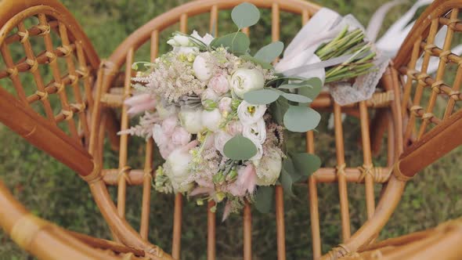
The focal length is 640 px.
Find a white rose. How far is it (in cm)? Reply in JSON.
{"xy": [178, 169], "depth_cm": 96.8}
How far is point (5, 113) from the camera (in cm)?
92.7
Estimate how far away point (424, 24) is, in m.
1.041
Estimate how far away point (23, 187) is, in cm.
156.1
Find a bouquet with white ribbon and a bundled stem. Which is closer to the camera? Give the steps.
Bouquet with white ribbon: at (240, 106), depth ≈ 91.4 cm
Bundled stem: at (344, 48), depth ≈ 112.4 cm
Compare the depths: 91.4 < 112.4
Answer: bouquet with white ribbon
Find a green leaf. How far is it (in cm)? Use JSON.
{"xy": [301, 118], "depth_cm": 93.7}
